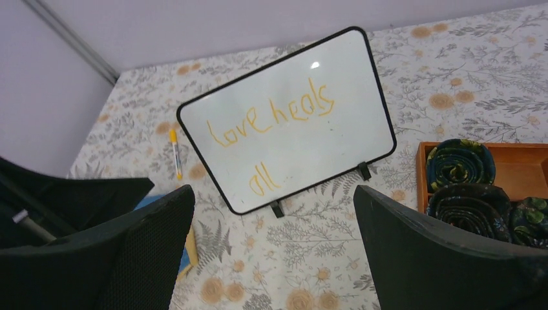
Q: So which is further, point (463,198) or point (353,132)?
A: point (353,132)
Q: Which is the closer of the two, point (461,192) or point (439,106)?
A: point (461,192)
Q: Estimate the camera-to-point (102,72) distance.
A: 85.1 cm
